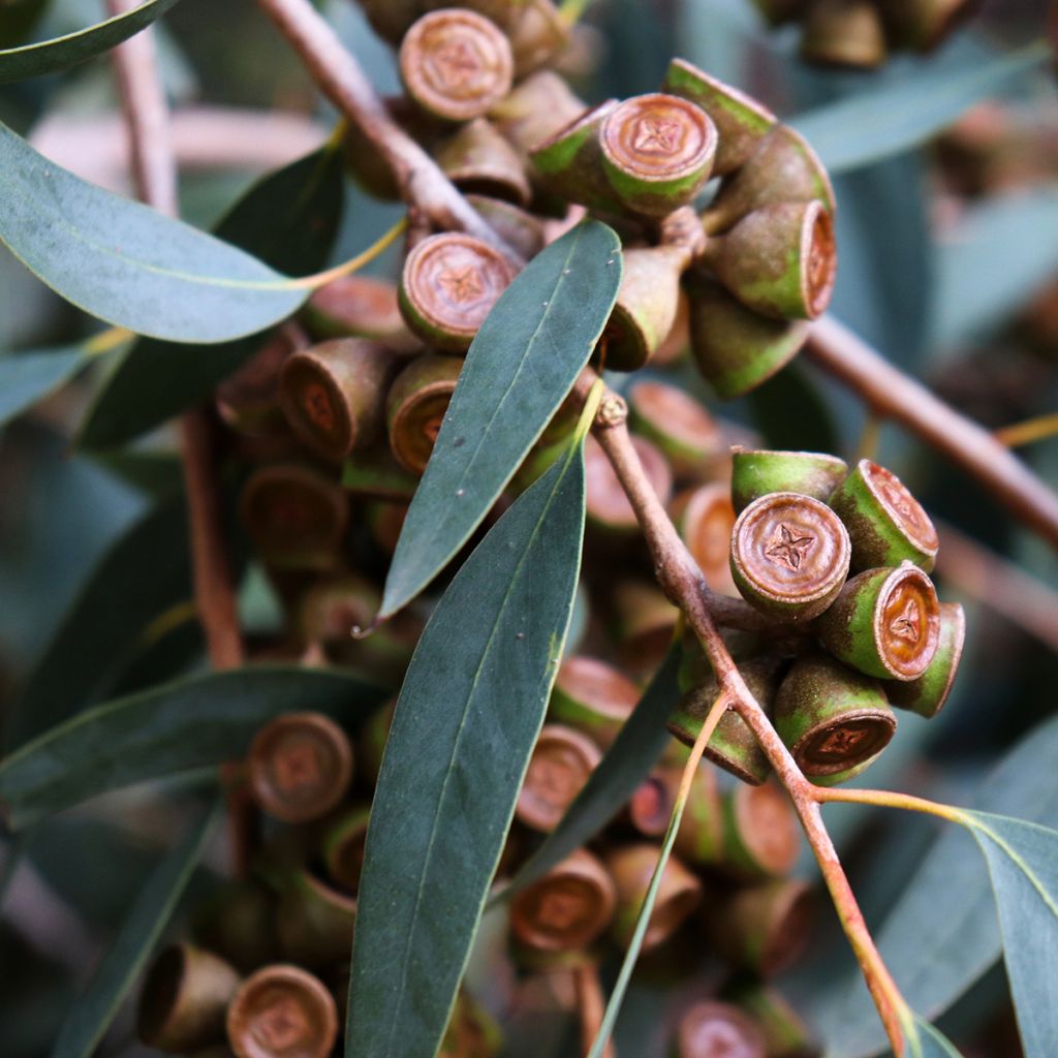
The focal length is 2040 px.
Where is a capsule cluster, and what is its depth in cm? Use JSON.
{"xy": [829, 614], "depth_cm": 21.6}
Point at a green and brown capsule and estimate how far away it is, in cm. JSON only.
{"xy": [778, 259], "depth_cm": 23.6}
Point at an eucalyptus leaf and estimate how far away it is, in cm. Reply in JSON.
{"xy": [459, 766], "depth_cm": 21.4}
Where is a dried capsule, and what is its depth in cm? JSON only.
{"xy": [832, 718], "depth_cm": 21.1}
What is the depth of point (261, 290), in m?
0.25
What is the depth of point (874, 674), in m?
0.21
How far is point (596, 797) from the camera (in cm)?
24.1
